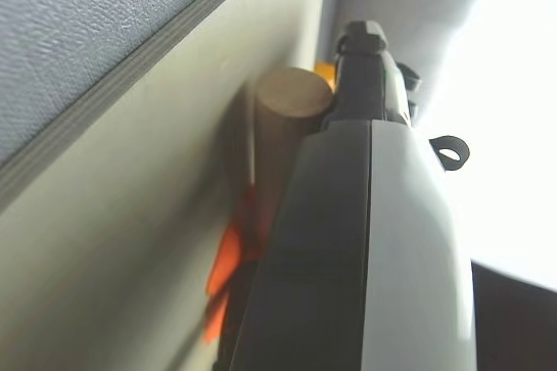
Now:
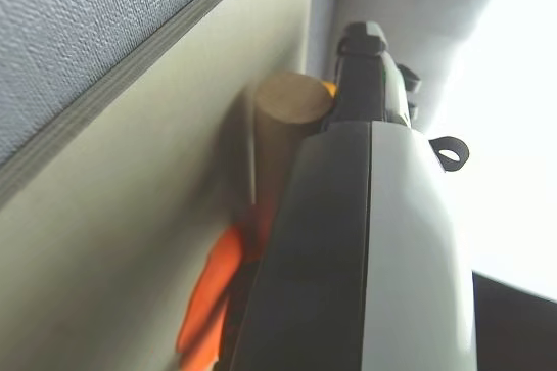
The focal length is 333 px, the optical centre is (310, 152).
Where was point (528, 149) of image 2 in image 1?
[518, 136]
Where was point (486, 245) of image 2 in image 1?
[479, 233]
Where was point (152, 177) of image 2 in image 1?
[203, 116]
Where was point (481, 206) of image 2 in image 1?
[474, 194]
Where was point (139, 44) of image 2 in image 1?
out of view
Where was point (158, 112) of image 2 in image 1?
[212, 58]
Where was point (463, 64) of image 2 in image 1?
[457, 53]
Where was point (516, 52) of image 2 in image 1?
[505, 41]
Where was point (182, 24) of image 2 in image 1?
out of view
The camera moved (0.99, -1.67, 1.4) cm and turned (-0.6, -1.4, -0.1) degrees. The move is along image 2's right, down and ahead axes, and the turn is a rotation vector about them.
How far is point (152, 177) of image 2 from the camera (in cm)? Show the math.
Same point in image 1: (203, 116)
Lens distortion: small
Without the rotation = (203, 116) rotated by (0.6, 1.4, 0.1) degrees = (212, 113)
Shift in y = 113 − 177 = -64 px
Pixels from centre = 113 − 152 = -39 px
Depth = (focal length × move down − pixels from centre × move ahead) ÷ shift = (333 × (-1.67) − (-39) × 1.4) ÷ (-64) = (-556.11 − (-54.6)) ÷ (-64) = -501.51 ÷ (-64) = 7.8 cm
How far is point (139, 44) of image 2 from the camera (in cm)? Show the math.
Same point in image 1: out of view, so can't triangulate
Depth by eye ≈ 6.9 cm
